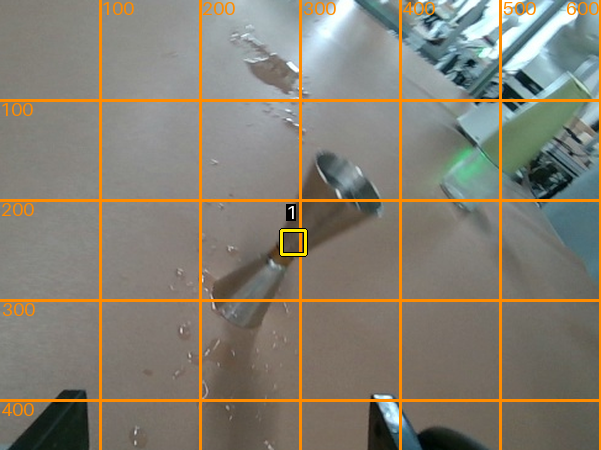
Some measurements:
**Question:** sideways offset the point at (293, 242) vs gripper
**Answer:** Right: 3.0 cm.

